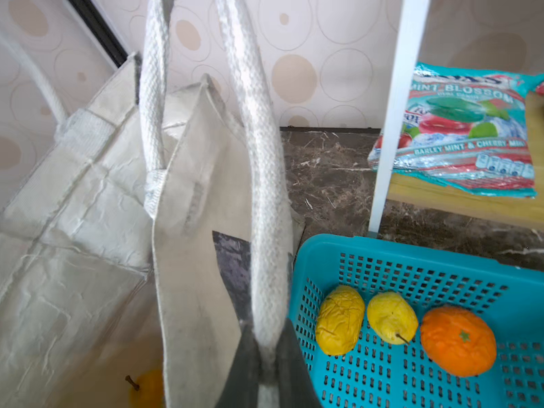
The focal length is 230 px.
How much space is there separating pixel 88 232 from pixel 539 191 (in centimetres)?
42.0

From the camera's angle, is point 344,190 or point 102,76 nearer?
point 344,190

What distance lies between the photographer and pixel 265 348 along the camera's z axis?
3.12 inches

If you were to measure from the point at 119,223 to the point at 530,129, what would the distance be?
1.403 feet

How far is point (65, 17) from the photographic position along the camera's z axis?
0.48m

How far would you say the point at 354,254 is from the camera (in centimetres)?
28.4

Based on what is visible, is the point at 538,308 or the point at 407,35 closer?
the point at 407,35

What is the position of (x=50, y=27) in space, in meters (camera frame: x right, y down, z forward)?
(-0.457, -0.342, 0.460)

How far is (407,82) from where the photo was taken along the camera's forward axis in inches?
5.79

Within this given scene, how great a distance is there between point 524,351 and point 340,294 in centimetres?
18.6

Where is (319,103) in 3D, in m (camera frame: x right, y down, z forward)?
(0.111, -0.221, 0.536)

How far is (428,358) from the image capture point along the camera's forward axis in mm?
288

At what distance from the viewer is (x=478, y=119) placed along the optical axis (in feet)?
0.72

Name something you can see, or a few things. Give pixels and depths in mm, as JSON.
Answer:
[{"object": "teal basket", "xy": [438, 262], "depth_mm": 247}]

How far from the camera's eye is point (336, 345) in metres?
0.28

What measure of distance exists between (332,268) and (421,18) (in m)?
0.26

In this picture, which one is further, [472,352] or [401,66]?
[472,352]

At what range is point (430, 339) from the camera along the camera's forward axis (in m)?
0.26
